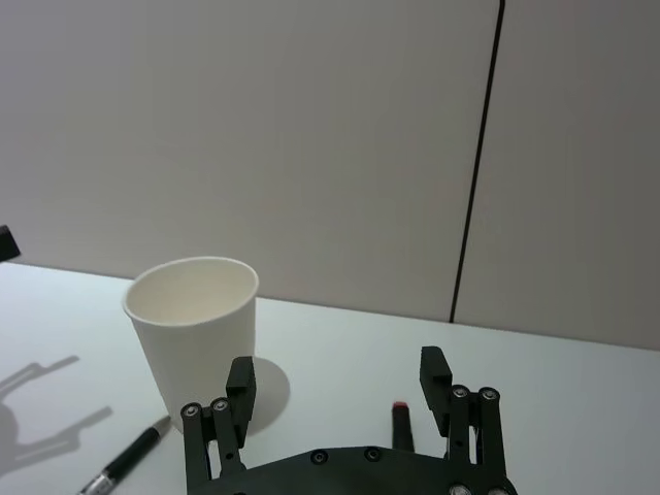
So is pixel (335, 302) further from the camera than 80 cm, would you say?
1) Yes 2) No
2)
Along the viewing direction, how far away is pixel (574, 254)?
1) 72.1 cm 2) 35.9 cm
2)
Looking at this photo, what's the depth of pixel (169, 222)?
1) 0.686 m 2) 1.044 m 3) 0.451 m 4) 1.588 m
3)
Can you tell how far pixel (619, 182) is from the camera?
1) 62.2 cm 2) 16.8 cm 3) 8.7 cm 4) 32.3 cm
4)
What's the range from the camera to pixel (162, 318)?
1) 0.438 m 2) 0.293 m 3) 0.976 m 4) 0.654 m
2)
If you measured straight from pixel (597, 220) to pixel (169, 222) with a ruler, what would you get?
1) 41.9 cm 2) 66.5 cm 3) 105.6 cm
1)
